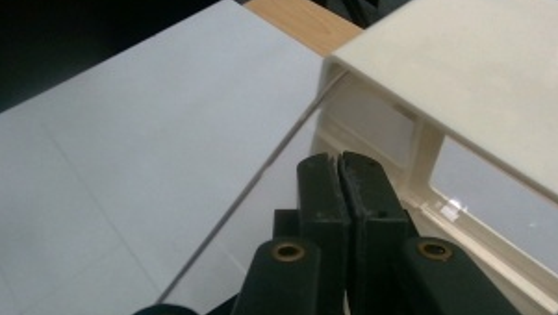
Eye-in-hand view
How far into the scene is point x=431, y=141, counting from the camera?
approximately 17.7 cm
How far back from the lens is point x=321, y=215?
approximately 7.9 cm
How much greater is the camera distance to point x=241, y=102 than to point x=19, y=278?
approximately 10.6 cm
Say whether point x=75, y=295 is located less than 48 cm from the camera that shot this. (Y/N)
Y
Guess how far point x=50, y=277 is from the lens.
approximately 34.6 cm
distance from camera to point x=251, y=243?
approximately 34.7 cm
